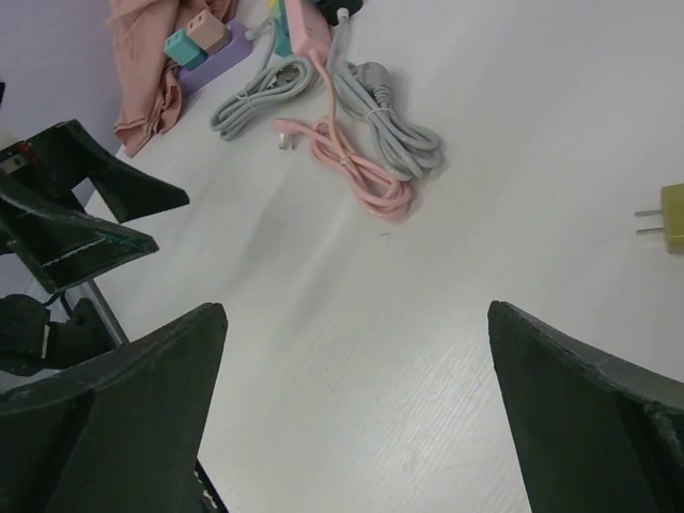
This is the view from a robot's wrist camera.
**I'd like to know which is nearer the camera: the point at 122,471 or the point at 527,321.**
The point at 122,471.

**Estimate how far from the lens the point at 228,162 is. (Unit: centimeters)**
62.3 cm.

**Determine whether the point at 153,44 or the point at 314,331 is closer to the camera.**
The point at 314,331.

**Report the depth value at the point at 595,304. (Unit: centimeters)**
31.4 cm.

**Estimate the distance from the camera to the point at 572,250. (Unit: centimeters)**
33.5 cm.

